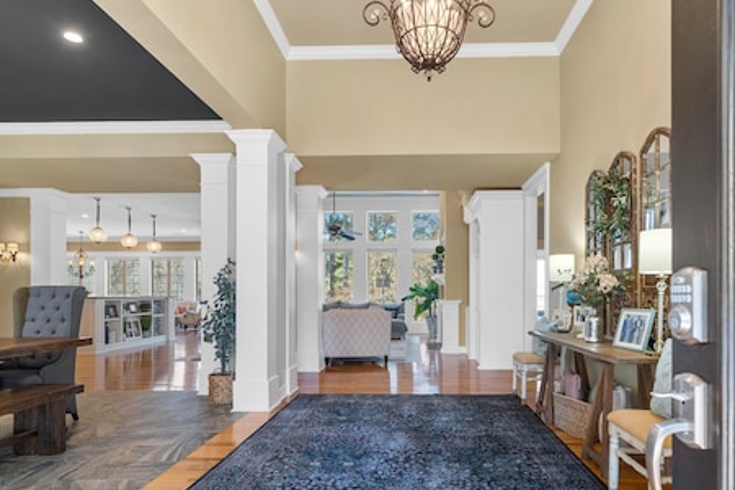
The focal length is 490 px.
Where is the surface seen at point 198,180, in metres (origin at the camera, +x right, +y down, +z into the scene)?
(-2.25, -0.85, 7.02)

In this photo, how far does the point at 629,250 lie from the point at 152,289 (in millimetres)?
16076

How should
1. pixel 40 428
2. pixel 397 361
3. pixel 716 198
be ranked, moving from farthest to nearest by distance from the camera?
pixel 397 361 → pixel 40 428 → pixel 716 198

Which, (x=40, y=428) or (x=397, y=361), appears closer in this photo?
(x=40, y=428)

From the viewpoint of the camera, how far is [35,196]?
8.48m

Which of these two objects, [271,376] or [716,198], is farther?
[271,376]

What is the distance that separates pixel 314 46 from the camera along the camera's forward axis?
5.38m

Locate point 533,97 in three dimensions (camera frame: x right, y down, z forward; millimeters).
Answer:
(1741, -1532, 5120)

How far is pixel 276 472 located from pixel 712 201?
2971 mm

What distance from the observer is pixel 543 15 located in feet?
15.2

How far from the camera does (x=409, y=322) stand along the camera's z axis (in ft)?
38.3

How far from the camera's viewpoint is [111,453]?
3.53 meters

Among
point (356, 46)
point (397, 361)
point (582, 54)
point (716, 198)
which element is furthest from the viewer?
point (397, 361)

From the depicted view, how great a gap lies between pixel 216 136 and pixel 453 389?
3.92 m

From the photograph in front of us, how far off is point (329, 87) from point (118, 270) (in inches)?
554

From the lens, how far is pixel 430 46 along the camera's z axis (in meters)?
3.07

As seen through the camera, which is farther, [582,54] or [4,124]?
[4,124]

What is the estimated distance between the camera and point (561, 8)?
178 inches

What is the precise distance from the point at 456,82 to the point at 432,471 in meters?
3.89

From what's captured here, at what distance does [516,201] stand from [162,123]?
451cm

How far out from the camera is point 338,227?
35.9 ft

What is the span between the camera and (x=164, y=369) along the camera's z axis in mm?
7314

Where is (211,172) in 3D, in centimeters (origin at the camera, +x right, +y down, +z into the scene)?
(-171, -79, 579)
